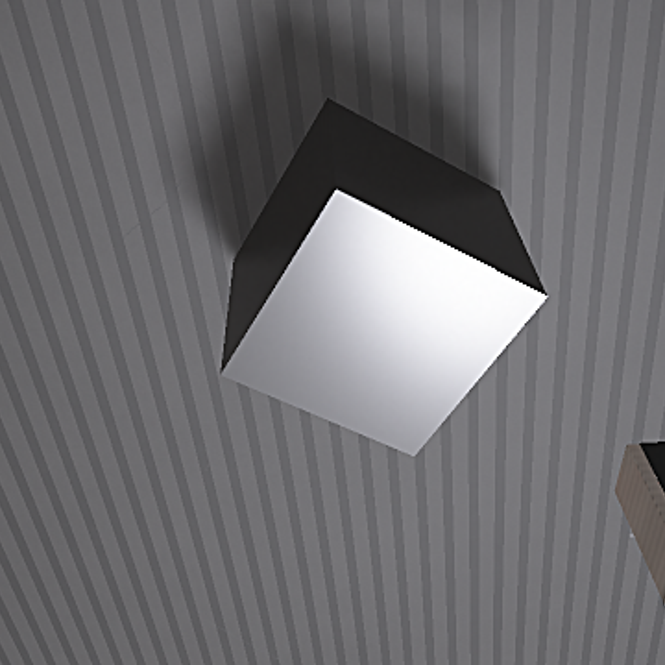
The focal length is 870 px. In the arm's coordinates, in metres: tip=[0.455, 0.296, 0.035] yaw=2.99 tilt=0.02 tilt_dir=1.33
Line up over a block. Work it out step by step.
Block: at (375, 283)
Spot straight below the gripper: (299, 303)
Gap right in the picture ≈ 0.016 m
Gap up in the picture ≈ 0.004 m
Picture right, in the arm's axes = (cos(yaw), sin(yaw)) = (cos(2.99), sin(2.99)) = (-0.989, 0.151)
Picture up, in the arm's axes = (-sin(yaw), cos(yaw)) = (-0.151, -0.989)
Move = gap right × picture right + gap up × picture up = 0.016 × (-0.989, 0.151) + 0.004 × (-0.151, -0.989) = (-0.016, -0.002) m
Goal = tip + move = (0.455, 0.296) + (-0.016, -0.002) = (0.439, 0.294) m
Length of the move = √((-0.016)² + (-0.002)²) = 0.016 m
Already lined up (within 0.02 m)? 0.016 < 0.02, so yes
